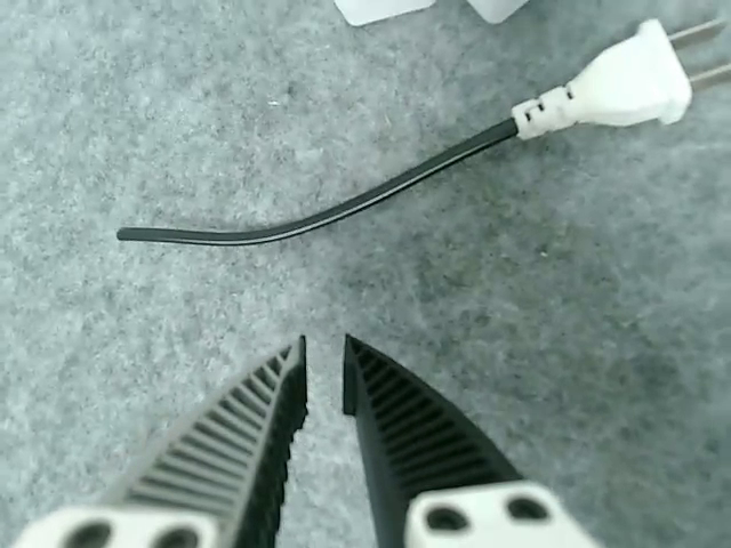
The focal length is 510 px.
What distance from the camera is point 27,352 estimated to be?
19.3 centimetres

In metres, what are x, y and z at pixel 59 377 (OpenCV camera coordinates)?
(-0.110, 0.037, 0.187)

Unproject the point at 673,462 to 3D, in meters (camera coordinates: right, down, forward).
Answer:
(0.077, 0.047, 0.129)

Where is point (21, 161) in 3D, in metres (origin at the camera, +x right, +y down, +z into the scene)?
(-0.133, -0.044, 0.201)

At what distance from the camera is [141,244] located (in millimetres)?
182

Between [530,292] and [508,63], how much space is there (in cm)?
6.7

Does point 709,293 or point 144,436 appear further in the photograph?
point 144,436

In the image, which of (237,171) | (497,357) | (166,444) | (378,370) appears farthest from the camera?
(237,171)

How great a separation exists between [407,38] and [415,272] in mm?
72

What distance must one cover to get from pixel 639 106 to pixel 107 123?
17.4 cm

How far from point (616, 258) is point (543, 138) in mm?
38

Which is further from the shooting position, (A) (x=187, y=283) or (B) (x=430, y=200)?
(A) (x=187, y=283)

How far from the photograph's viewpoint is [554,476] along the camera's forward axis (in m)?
0.137

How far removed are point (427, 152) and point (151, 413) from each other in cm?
12.5

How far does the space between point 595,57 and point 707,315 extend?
7.5 cm

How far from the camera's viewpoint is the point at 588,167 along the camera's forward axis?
0.141 m

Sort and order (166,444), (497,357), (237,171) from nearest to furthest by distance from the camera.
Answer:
(166,444)
(497,357)
(237,171)

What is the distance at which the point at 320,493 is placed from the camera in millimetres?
155

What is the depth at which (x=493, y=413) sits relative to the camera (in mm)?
142

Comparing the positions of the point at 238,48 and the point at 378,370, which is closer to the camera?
the point at 378,370

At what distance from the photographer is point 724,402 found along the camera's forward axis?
127 millimetres

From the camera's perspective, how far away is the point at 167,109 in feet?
0.601

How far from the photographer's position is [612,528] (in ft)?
0.432
